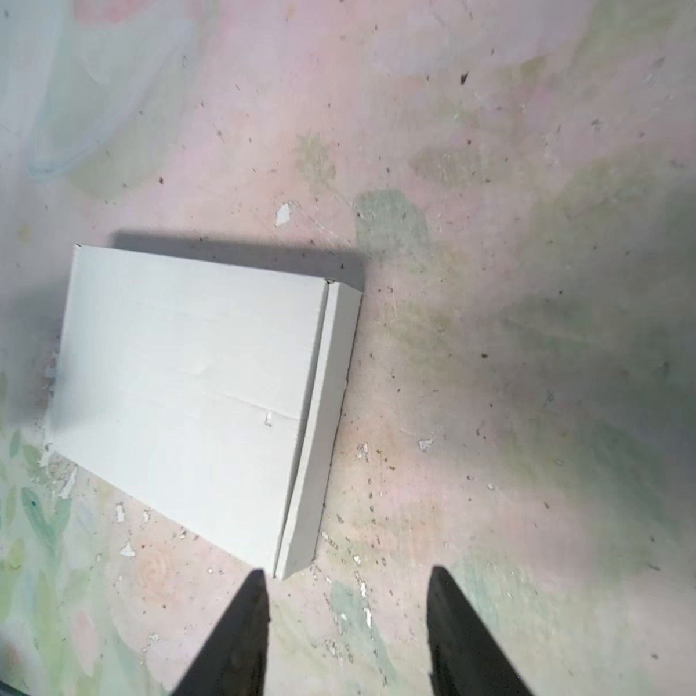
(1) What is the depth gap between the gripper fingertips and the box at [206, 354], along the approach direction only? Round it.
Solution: approximately 12 centimetres
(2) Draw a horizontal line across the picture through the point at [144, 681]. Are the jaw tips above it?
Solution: yes
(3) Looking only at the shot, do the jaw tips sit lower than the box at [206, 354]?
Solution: yes
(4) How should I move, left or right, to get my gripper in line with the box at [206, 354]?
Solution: left
